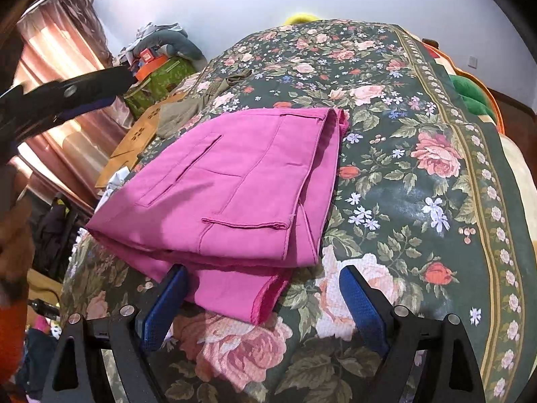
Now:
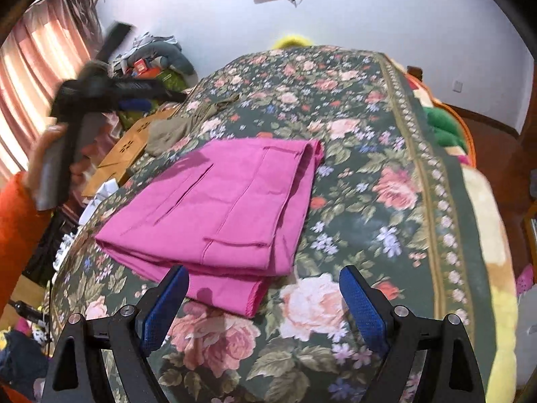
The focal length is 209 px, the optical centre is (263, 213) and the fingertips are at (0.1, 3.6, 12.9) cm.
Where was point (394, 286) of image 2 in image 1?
[446, 268]
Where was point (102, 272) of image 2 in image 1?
[104, 264]
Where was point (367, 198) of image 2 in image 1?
[406, 165]
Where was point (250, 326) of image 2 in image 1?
[280, 325]
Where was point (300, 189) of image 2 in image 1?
[324, 160]
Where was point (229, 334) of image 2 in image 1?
[253, 337]
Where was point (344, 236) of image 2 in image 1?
[384, 209]
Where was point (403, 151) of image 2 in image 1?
[435, 116]
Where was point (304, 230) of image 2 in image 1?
[334, 206]
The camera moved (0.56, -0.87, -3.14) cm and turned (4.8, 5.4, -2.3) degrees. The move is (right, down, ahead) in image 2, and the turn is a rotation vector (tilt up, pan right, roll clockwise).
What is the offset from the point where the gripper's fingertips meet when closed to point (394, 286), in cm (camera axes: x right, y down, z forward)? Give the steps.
Same point in image 1: (446, 268)
Lens distortion: too large to triangulate
Depth ≈ 12.7 cm
Right of the camera ≈ 9.8 cm
Down from the camera ≈ 5.5 cm
Offset = (right, down, depth) − fingertips = (9.8, 5.5, 12.7) − (0.1, 3.6, 12.9) = (9.7, 1.9, -0.2) cm
Between the fingers? no
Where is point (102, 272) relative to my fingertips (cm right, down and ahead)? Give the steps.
Same point in image 1: (104, 264)
Lens distortion: too large to triangulate
Depth ≈ 14.6 cm
Right of the camera ≈ -15.0 cm
Down from the camera ≈ 5.5 cm
Offset = (right, down, depth) − fingertips = (-15.0, 5.5, 14.6) − (0.1, 3.6, 12.9) = (-15.1, 1.9, 1.7) cm
Between the fingers? no
